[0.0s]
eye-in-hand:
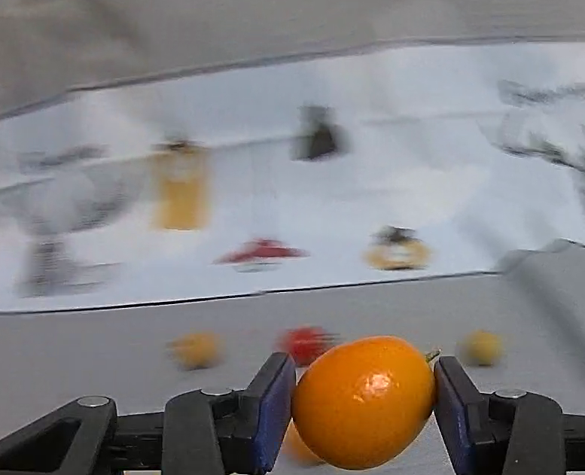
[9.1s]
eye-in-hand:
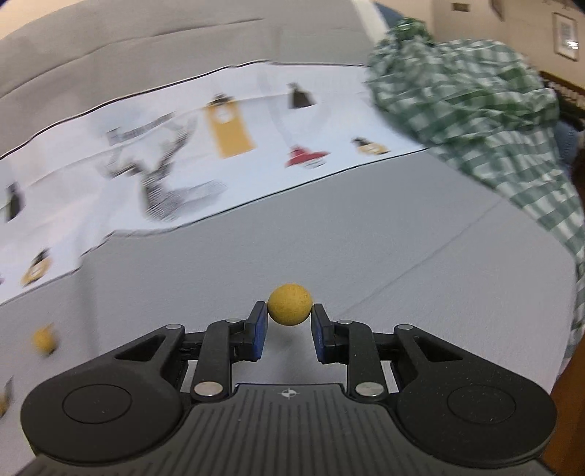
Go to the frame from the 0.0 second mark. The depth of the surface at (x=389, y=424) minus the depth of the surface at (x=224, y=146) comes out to -539 millimeters.
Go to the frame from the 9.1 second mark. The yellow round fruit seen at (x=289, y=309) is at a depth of 141 millimeters.
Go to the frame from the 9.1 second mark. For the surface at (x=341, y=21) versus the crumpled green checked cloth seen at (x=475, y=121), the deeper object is the surface at (x=341, y=21).
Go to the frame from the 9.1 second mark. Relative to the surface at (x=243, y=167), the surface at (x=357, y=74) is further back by 172 millimeters.
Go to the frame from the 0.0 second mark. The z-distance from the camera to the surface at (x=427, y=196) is 604 millimeters.
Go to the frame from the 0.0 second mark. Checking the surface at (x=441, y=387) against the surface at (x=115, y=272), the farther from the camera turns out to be the surface at (x=115, y=272).
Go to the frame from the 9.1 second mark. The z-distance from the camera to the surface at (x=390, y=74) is 587 millimeters.
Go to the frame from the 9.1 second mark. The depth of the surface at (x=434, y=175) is 396 millimeters.
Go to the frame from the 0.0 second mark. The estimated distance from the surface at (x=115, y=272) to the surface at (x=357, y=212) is 271 millimeters.
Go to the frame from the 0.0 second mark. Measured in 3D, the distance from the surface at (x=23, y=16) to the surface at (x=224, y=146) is 313 millimeters.
